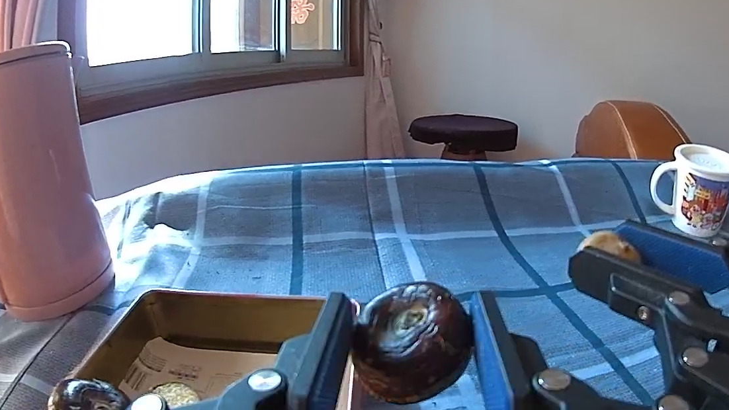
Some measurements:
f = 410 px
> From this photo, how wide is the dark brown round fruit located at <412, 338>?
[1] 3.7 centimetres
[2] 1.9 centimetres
1
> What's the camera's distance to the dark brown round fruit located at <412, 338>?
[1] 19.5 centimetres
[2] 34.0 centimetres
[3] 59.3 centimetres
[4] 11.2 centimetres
4
